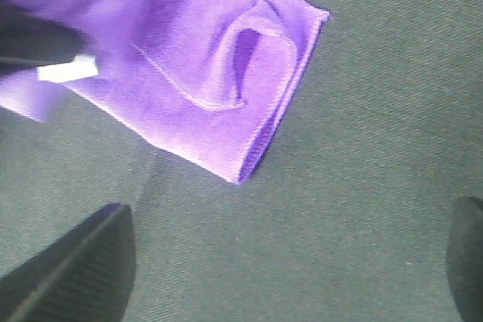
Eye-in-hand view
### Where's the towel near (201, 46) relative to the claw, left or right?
left

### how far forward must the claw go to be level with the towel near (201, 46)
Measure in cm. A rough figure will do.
23 centimeters

